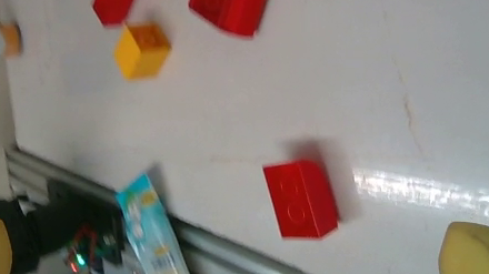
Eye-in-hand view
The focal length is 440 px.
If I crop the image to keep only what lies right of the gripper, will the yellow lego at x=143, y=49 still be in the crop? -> no
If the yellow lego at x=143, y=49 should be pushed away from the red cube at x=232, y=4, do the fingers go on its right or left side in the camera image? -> right
